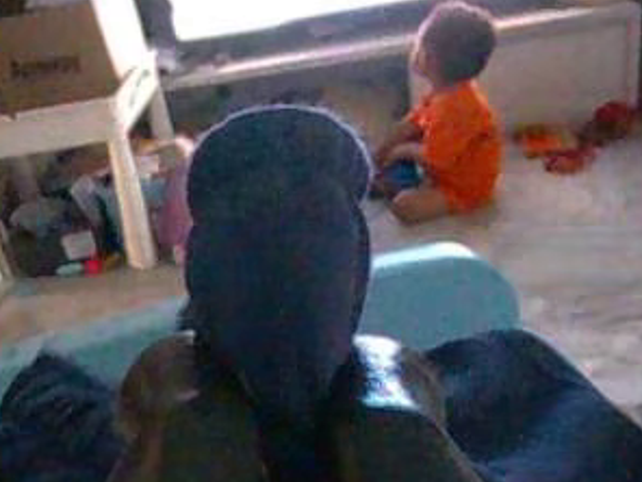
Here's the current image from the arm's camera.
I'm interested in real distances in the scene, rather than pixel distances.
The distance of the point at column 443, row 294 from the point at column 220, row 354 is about three hundred eighty millimetres.
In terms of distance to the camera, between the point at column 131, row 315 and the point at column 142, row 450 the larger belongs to the point at column 131, row 315.
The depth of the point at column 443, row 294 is four hundred fifty-four millimetres.
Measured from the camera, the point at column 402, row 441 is seventy millimetres away.
